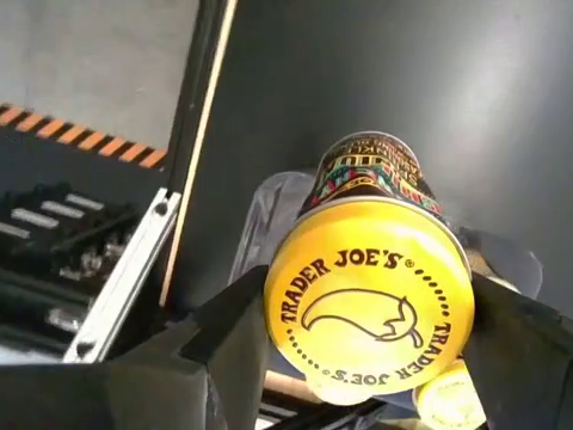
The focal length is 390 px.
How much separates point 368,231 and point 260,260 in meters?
0.171

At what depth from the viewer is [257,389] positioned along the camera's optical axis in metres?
0.093

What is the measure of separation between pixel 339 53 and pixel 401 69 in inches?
1.95

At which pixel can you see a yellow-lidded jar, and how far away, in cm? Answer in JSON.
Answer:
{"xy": [369, 293], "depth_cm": 8.1}

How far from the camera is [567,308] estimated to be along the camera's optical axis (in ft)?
1.038

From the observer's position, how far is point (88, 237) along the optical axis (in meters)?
0.377

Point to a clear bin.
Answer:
[252,227]

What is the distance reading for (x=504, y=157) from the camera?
0.965ft

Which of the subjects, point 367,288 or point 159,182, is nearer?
point 367,288

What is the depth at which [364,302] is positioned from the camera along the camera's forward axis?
82mm

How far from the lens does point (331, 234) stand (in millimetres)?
80

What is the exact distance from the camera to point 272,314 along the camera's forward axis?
3.52 inches

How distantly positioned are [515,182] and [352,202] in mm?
275

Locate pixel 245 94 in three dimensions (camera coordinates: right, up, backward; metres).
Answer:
(-0.032, 0.095, -0.312)

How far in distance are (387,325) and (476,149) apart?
26.1 cm

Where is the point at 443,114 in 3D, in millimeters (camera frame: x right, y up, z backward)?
(124, 80, -293)

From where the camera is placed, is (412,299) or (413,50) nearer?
(412,299)

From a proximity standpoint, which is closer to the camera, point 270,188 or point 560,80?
point 270,188

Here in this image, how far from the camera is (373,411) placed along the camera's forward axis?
1.146 feet
